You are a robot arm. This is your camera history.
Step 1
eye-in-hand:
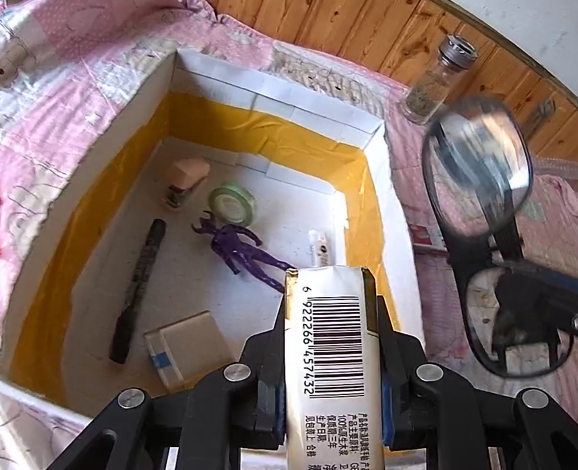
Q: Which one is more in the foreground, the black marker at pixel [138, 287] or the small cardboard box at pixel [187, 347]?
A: small cardboard box
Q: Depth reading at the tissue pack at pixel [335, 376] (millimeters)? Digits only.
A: 78
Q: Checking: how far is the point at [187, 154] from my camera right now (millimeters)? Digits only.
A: 376
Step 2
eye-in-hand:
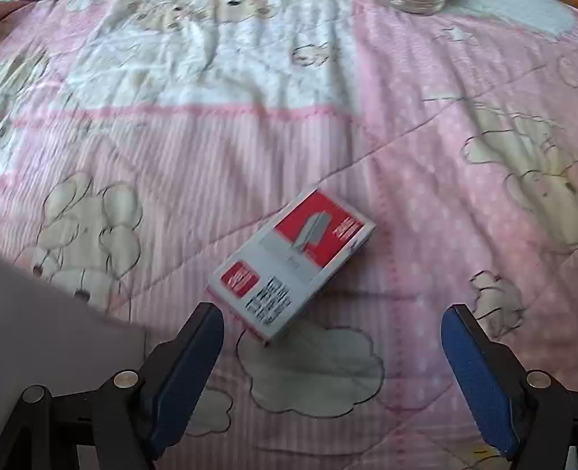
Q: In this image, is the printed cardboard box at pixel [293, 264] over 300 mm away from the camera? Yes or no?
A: No.
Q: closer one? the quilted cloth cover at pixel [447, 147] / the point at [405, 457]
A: point at [405, 457]
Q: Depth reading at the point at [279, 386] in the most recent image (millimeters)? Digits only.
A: 144
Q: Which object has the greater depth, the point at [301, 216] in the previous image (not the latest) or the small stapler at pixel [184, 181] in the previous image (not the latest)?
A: point at [301, 216] in the previous image (not the latest)
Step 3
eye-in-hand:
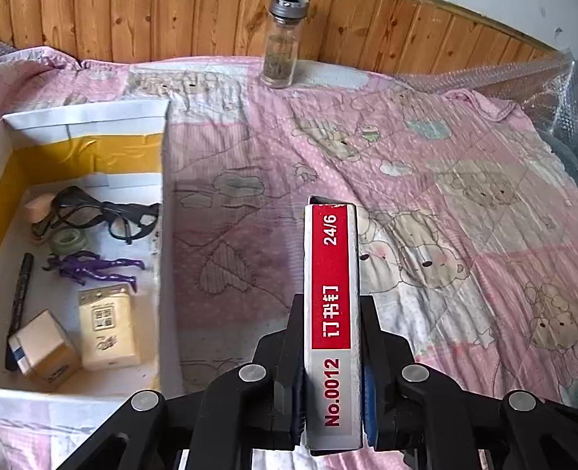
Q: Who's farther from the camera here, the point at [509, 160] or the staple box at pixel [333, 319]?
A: point at [509, 160]
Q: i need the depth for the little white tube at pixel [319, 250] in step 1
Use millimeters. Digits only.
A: 353
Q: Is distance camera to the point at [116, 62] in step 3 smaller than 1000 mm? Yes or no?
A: Yes.
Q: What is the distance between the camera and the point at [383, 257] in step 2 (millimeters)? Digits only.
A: 165
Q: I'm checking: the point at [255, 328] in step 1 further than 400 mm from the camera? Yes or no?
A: No.
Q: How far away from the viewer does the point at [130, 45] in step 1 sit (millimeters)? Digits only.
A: 469
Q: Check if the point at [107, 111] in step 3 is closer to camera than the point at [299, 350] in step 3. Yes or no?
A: No.
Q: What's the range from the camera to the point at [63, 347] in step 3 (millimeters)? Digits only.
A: 236
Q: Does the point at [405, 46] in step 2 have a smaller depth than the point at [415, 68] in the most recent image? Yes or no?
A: Yes.
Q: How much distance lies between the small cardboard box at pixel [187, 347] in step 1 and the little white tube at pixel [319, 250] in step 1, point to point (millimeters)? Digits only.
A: 177
